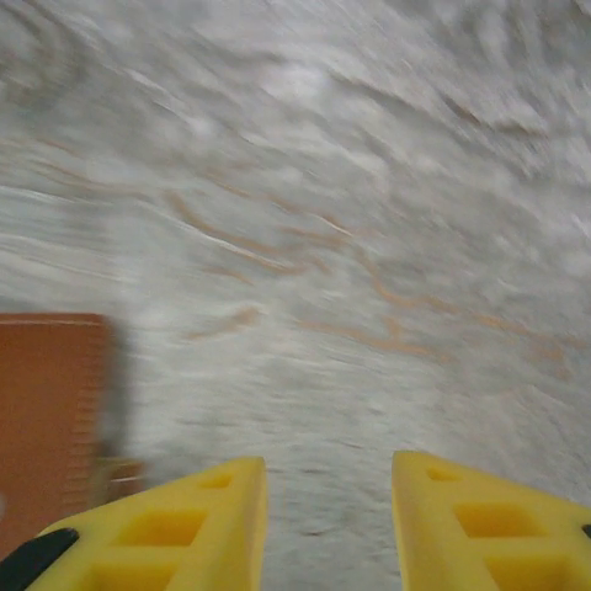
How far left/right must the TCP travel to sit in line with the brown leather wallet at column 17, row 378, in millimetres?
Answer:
Left: 91 mm.
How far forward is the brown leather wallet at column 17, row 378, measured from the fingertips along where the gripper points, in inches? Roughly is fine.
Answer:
About 2 in.
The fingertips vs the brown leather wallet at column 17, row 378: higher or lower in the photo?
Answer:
Lower.
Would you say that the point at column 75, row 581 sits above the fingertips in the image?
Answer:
No.
